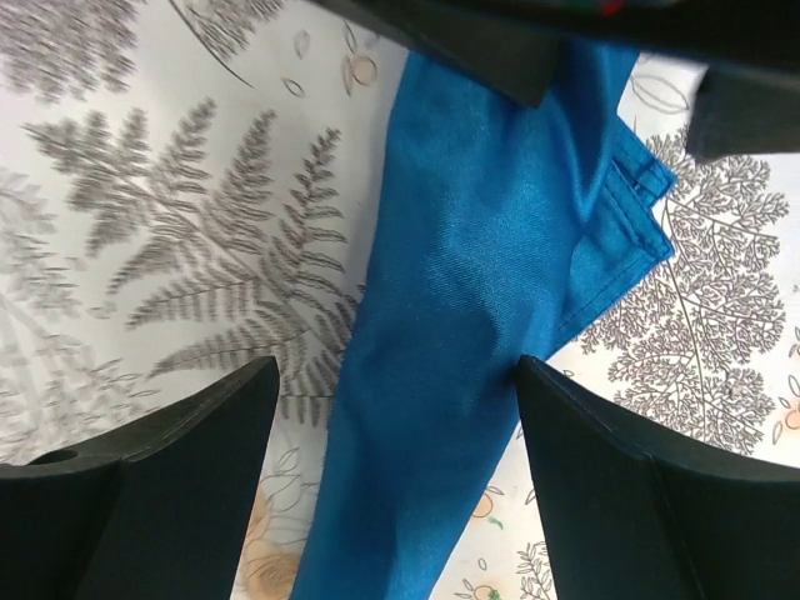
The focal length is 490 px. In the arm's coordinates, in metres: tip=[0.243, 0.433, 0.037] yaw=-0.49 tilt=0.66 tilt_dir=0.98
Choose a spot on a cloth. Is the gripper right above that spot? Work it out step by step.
Cloth: at (515, 231)
Where the gripper would land: (395, 368)
Gap right in the image ≈ 0.035 m
Gap up in the image ≈ 0.041 m
Image right, in the arm's axes = (cos(yaw), sin(yaw)) = (cos(-0.49), sin(-0.49)) = (0.882, -0.471)
Image up, in the arm's axes = (-sin(yaw), cos(yaw)) = (0.471, 0.882)
Move = gap right * image right + gap up * image up = 0.035 * (0.882, -0.471) + 0.041 * (0.471, 0.882) = (0.050, 0.020) m
Goal = tip + move = (0.243, 0.433) + (0.050, 0.020) = (0.293, 0.453) m
Length of the move = sqrt(0.050^2 + 0.020^2) = 0.054 m
Lined up (within 0.02 m)? 0.054 >= 0.02, so no
